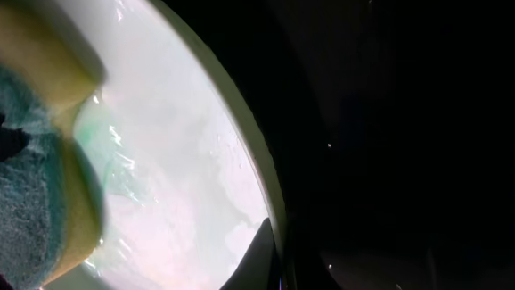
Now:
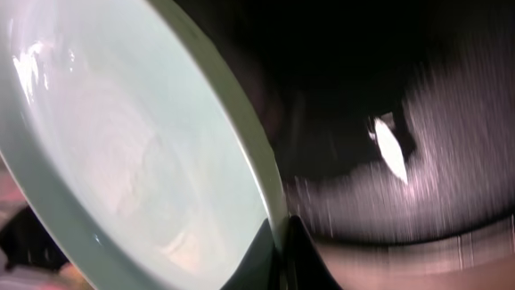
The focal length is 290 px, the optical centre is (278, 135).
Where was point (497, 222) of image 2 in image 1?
out of view
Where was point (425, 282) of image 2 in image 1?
out of view
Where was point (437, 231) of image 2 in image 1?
out of view
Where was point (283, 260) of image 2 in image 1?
on the gripper
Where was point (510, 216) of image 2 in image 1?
out of view
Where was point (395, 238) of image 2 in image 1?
out of view
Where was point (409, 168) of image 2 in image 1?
out of view
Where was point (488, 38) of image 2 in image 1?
out of view
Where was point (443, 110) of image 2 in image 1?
out of view
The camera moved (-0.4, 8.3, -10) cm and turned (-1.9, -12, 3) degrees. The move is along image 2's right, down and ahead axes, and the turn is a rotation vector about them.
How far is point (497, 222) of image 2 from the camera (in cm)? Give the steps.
Match in image 1: out of view, so can't triangulate
Depth ≈ 17.1 cm
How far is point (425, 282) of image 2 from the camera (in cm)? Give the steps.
Match in image 1: out of view, so can't triangulate
Depth ≈ 21.8 cm
